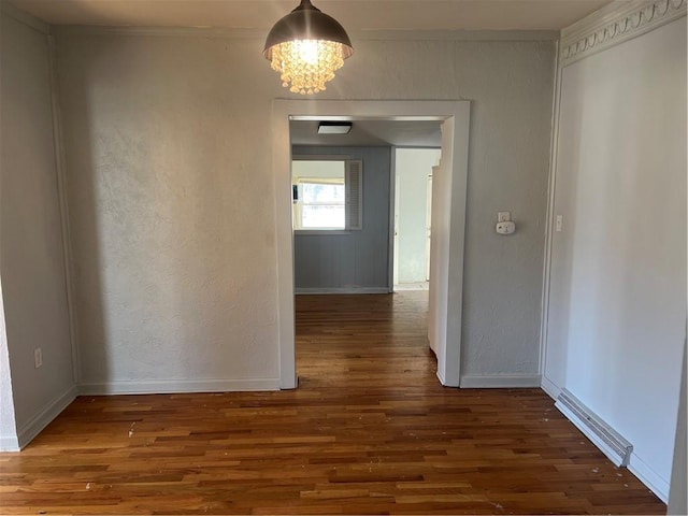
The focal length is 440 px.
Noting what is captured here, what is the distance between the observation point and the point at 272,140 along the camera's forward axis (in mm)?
2912

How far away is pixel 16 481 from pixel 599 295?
127 inches

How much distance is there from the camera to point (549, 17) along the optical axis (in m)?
2.63

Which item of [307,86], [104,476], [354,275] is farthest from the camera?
[354,275]

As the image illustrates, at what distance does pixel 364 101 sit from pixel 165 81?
4.25ft

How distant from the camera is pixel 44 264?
271 centimetres

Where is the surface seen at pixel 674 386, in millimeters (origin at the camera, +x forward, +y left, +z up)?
(1992, -1493, -580)

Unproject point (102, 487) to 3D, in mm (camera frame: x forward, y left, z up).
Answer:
(2127, 1164, -1107)

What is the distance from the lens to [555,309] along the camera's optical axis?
9.95 feet

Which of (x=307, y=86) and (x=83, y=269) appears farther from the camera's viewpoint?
(x=83, y=269)

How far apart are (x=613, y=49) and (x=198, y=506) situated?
3138 millimetres

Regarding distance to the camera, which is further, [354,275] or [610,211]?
[354,275]

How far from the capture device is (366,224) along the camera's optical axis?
6.39 m

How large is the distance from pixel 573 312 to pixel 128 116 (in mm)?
3124

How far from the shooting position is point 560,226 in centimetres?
294

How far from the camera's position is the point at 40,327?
8.75 ft

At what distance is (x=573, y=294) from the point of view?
2814 millimetres

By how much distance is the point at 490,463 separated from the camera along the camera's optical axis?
7.57 ft

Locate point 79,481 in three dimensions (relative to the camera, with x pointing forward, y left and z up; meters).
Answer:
(2.17, 1.31, -1.10)

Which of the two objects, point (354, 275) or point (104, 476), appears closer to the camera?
point (104, 476)

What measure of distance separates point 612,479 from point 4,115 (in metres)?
3.66

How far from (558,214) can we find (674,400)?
1.34m

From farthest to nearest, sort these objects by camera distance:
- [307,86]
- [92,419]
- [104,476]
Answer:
[92,419]
[104,476]
[307,86]
